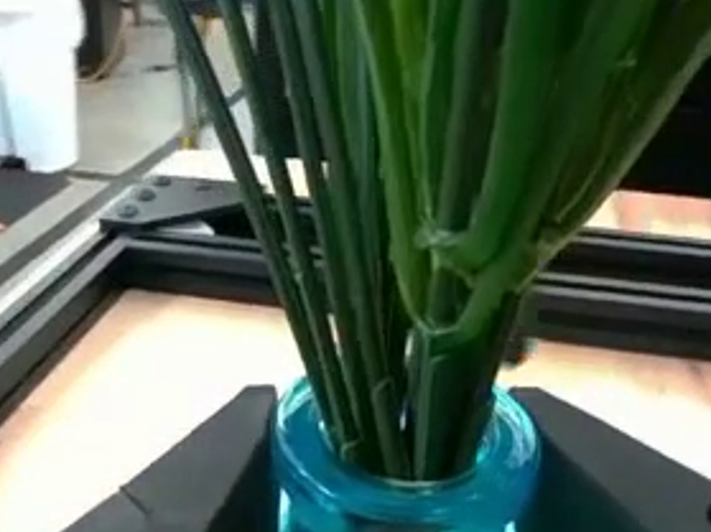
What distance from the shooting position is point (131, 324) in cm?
31.3

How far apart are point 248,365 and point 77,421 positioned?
63mm

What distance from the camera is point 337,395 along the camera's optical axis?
0.093 m

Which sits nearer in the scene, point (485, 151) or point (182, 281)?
point (485, 151)

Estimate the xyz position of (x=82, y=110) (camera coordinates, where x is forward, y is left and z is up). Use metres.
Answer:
(3.367, 1.130, 0.641)

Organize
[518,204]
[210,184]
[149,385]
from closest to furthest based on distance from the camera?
[518,204], [149,385], [210,184]

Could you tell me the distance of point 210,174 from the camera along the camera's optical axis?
0.429 m

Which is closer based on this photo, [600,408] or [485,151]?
[485,151]

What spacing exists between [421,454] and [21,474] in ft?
0.602

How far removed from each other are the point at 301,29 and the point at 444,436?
4.4 cm

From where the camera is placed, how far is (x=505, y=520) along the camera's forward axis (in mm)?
90

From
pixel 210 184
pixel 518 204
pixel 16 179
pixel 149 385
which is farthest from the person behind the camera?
pixel 16 179

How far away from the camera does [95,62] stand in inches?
144.42

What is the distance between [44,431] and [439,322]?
0.678 feet

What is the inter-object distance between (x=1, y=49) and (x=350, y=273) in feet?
9.210

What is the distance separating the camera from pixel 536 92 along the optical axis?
6.7cm

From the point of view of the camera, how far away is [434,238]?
7.6 cm

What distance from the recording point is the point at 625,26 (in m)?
0.065

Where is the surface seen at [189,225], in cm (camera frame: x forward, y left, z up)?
(35.6, 7.2, 1.8)

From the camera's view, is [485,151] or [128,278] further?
[128,278]

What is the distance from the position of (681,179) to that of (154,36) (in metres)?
4.140

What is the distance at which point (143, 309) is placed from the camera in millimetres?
323

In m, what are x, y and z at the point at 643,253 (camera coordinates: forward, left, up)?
(0.355, -0.121, 0.005)
